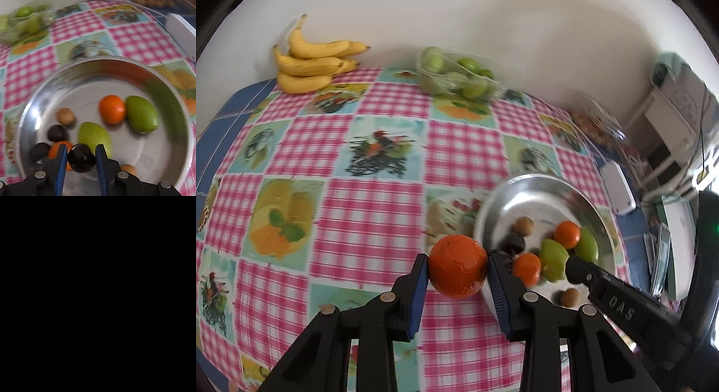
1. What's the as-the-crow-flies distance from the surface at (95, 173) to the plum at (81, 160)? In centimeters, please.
7.4 cm.
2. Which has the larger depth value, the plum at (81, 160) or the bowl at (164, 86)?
The bowl.
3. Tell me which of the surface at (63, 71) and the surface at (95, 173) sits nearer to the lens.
The surface at (95, 173).
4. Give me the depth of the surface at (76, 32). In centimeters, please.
29.8 cm.
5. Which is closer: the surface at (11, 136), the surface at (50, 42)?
The surface at (11, 136).
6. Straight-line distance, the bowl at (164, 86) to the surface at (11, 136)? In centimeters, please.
25.0 cm.
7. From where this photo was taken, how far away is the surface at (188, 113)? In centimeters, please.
15.6 cm.
